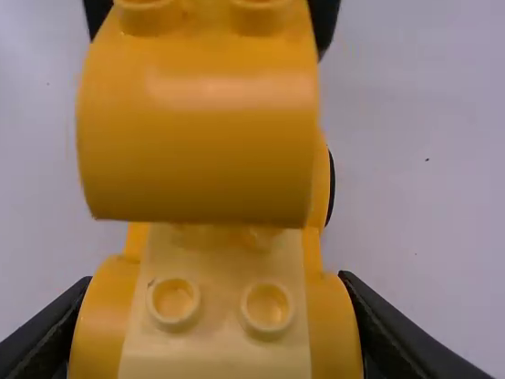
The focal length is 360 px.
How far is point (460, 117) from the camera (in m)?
0.15
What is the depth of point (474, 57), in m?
0.18
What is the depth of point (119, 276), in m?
0.07
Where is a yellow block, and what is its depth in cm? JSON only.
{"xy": [198, 98], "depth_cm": 4.4}
